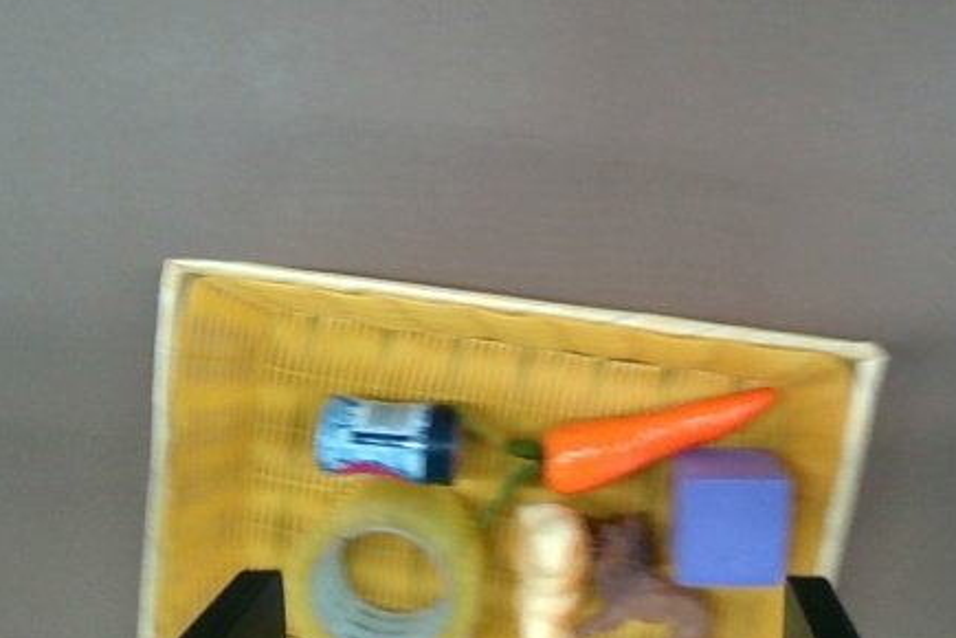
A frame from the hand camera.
Q1. I'd like to know the width of the purple block.
A1. I'd put it at 64 millimetres.

